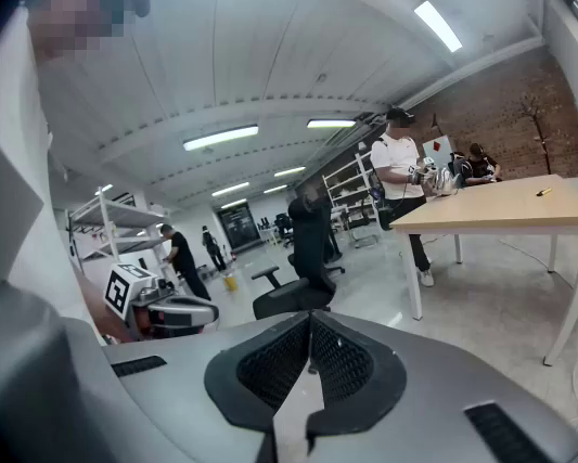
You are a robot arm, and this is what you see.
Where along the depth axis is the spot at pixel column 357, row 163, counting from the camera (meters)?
3.54 m

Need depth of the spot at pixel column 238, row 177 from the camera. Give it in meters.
4.34 m

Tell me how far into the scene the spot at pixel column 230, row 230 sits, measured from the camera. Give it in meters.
4.79 m

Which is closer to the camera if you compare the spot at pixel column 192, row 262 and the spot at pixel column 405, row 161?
the spot at pixel column 405, row 161

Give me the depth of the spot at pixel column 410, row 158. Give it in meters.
1.05 m

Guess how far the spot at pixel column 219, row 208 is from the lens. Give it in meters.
4.86 m

